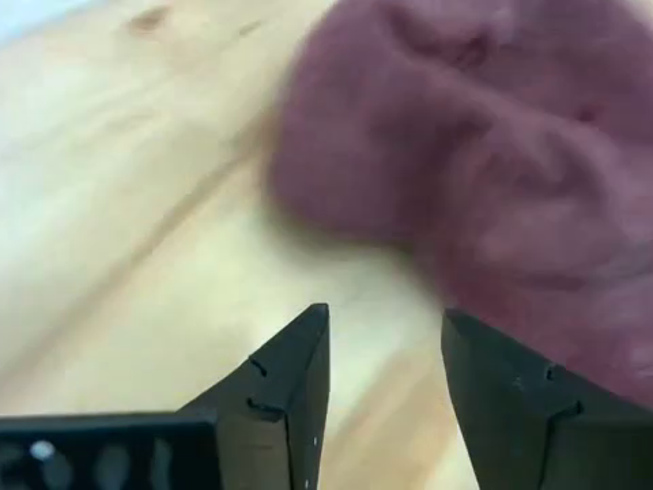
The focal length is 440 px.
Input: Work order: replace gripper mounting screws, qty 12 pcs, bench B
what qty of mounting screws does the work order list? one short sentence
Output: The work order lists 12 pcs.
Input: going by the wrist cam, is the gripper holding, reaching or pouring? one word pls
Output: Reaching
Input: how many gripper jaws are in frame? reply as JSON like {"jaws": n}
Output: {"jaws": 2}
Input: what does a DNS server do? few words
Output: Translates domain names to IP addresses
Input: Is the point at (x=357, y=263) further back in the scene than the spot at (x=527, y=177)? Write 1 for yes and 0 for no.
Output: 1
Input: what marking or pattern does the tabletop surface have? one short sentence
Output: It has a light wood grain with darker streaks and a knot.
